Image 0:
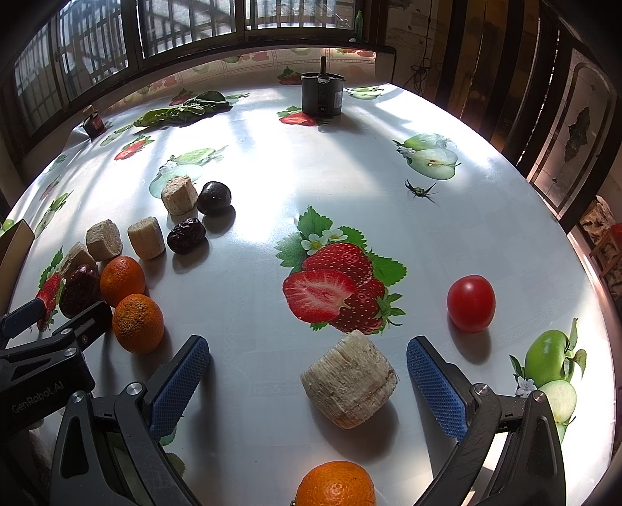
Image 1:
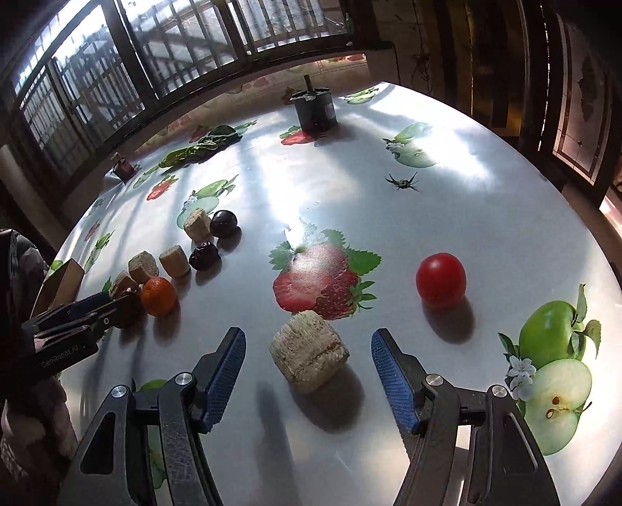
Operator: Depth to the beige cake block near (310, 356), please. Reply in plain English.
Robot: I'd say 9.9 cm.
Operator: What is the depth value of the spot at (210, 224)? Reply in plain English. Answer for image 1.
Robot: 20.3 cm.
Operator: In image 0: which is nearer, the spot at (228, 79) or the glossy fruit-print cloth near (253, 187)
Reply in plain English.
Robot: Looks like the glossy fruit-print cloth near (253, 187).
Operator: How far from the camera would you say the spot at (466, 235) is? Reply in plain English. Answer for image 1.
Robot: It's about 14.4 cm away.
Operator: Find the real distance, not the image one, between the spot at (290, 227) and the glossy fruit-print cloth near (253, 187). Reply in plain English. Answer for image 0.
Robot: It comes to 5.7 cm.
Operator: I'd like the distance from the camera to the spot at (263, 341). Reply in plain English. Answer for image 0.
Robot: Around 11.4 cm.
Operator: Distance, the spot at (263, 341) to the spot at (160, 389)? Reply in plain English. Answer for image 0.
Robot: Looks like 5.8 cm.
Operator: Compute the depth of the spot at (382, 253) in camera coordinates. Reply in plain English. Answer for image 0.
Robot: Approximately 14.5 cm.
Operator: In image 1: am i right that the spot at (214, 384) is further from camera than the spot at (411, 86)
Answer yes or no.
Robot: no
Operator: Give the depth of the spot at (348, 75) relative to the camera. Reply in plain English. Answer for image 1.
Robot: I'd estimate 43.3 cm.
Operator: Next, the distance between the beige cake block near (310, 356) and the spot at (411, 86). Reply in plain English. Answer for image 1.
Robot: Approximately 145.7 cm.
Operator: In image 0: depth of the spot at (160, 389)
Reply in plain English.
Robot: It's roughly 6.5 cm from the lens.
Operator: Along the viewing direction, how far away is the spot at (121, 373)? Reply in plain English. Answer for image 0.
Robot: 9.8 cm.
